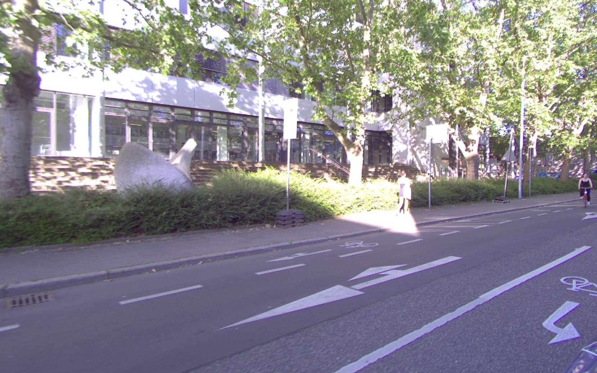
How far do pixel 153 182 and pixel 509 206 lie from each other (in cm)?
1557

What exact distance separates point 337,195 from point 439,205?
254 inches

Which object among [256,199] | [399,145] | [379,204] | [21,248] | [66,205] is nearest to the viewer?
[21,248]

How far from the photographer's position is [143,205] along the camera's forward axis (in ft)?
26.7

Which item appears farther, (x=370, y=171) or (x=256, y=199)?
(x=370, y=171)

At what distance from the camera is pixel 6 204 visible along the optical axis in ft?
22.3

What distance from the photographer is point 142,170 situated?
350 inches

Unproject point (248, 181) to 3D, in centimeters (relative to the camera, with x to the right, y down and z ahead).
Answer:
(-145, -15, 1036)

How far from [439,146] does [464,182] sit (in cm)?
1415

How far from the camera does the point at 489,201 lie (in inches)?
720

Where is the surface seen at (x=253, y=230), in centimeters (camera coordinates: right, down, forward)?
(-114, 109, 927)

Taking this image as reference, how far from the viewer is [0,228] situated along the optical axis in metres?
6.56

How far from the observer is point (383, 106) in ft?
115

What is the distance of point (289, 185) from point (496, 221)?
712 cm

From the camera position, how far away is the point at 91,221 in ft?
24.8

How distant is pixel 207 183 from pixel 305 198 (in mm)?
3113

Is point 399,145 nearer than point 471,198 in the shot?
No

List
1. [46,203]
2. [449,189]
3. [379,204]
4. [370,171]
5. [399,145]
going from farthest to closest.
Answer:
[399,145]
[370,171]
[449,189]
[379,204]
[46,203]

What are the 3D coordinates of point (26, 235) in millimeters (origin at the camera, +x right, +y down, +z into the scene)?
(-5090, 876, 6851)

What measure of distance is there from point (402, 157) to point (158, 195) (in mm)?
26350

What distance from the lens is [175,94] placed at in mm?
21199

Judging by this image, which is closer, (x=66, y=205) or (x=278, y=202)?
(x=66, y=205)

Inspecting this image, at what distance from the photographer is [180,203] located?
865 centimetres
